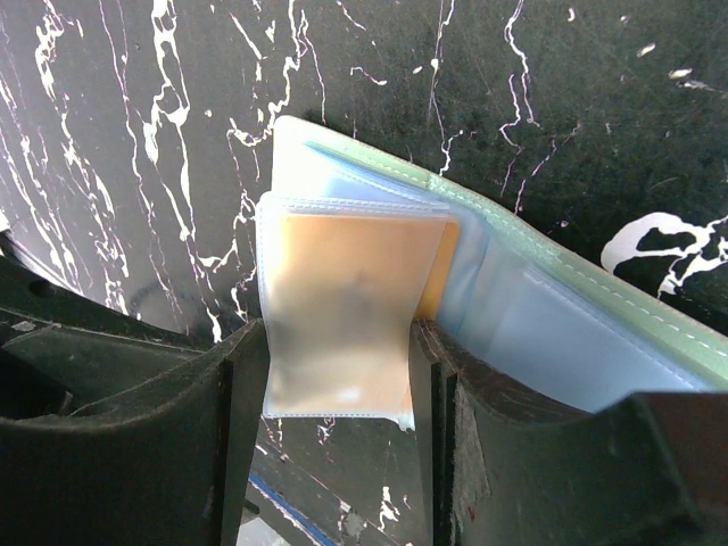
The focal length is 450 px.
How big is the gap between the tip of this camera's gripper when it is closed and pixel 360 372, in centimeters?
1.9

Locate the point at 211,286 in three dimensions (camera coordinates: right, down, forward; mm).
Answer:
(-85, 5, 247)

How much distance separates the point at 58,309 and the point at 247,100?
9.8 centimetres

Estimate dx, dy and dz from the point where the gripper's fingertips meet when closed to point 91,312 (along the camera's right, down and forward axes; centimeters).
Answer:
(-8.6, -0.5, 0.4)

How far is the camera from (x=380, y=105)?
0.428ft

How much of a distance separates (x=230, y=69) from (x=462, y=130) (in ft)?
0.311

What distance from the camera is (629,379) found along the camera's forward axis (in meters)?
0.107

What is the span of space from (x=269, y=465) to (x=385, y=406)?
0.187m

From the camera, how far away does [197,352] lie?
0.158 meters

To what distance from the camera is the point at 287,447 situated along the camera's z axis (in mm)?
279

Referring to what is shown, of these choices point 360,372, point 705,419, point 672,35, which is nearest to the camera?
point 705,419

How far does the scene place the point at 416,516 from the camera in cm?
21.7

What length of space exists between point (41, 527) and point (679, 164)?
118 millimetres

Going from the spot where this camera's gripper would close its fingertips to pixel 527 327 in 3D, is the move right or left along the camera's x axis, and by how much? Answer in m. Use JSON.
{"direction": "right", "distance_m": 0.052}

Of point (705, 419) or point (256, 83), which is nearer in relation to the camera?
point (705, 419)

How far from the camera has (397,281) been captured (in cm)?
13.4

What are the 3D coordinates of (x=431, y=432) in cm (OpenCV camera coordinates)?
(1.6, 3.8, 10.9)

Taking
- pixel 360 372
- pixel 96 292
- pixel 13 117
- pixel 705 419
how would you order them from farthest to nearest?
pixel 96 292
pixel 13 117
pixel 360 372
pixel 705 419

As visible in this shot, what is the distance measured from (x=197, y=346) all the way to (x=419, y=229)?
91 millimetres

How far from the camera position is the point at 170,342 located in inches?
6.13

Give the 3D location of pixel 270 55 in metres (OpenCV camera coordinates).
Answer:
(-0.032, -0.074, 0.148)

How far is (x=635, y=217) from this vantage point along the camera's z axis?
0.101 meters

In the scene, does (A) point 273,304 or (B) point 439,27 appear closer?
(B) point 439,27

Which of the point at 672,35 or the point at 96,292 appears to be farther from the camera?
the point at 96,292

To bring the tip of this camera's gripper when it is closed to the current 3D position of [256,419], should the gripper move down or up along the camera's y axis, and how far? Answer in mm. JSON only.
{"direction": "down", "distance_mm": 21}

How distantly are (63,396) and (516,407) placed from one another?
17.9 cm

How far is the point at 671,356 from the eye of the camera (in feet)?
0.324
